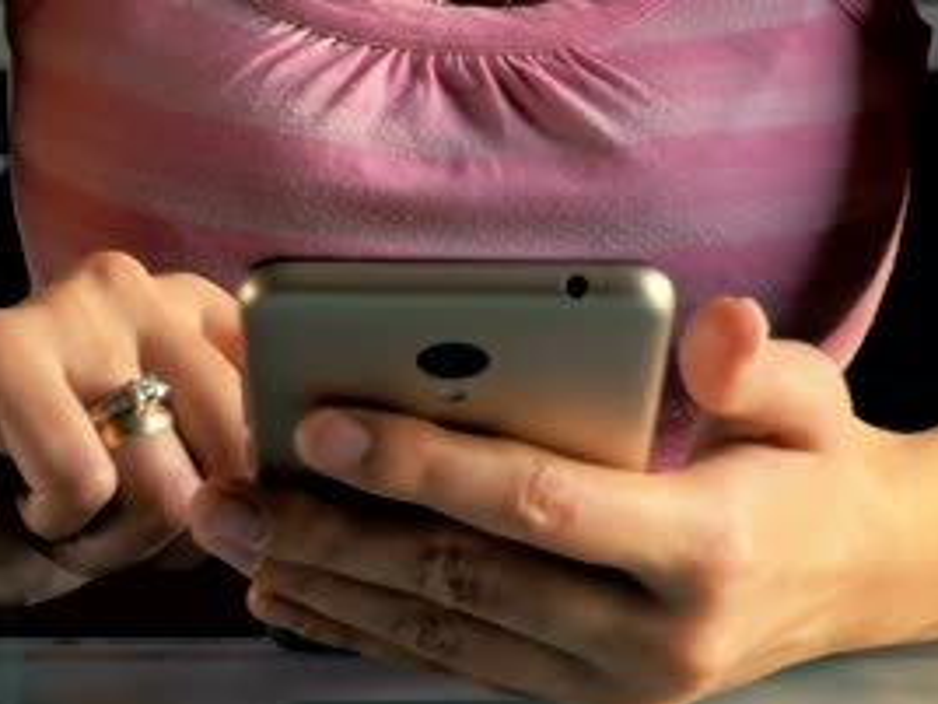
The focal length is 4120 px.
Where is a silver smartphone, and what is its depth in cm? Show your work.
Pixel: (460, 348)
Edges: (246, 344), (666, 355)
Apparent span = √((666 - 246)² + (355 - 344)²) = 420 px
Real span ≈ 7.6 cm
Depth = focal length · real span / apparent span = 4120 · 7.6 / 420 = 74.6 cm
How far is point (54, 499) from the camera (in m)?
0.841
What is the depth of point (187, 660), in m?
0.831
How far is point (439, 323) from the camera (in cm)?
73.7
